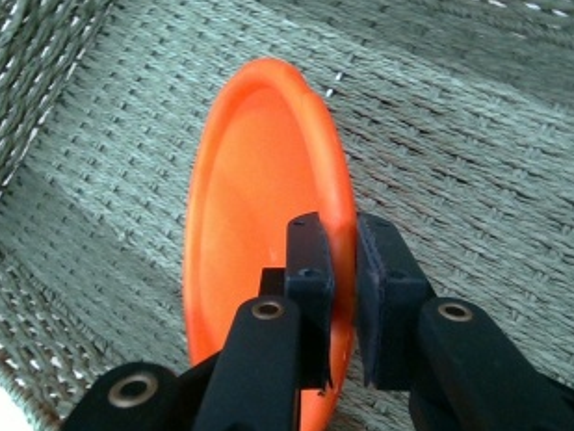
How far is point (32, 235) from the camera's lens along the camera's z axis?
280 millimetres

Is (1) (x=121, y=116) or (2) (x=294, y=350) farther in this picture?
(1) (x=121, y=116)

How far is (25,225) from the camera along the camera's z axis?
283mm

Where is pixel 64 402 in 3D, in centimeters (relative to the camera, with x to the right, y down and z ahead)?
(-9.9, 8.3, 18.1)

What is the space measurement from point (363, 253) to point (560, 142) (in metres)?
0.136

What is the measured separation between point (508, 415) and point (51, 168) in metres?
0.310

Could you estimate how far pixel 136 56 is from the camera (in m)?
0.274

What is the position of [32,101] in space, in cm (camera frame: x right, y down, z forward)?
(-17.3, -7.8, 27.7)

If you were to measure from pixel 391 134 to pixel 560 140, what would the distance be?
0.238 ft

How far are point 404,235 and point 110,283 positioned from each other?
0.576 ft

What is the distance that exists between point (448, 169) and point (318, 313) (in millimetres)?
136

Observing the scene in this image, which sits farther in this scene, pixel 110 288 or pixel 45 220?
pixel 45 220

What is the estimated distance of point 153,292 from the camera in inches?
9.24

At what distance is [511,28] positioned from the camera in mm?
184

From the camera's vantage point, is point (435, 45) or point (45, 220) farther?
point (45, 220)

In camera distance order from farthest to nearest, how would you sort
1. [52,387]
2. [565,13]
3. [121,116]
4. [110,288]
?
[121,116] → [110,288] → [52,387] → [565,13]

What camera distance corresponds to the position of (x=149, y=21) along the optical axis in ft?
0.905

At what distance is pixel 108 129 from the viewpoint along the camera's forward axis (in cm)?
27.2

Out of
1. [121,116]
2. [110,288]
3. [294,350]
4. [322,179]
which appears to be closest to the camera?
[294,350]

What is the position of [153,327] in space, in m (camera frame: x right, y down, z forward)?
(-0.076, 0.064, 0.230)

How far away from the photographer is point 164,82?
261 mm

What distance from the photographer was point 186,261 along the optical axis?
213 mm
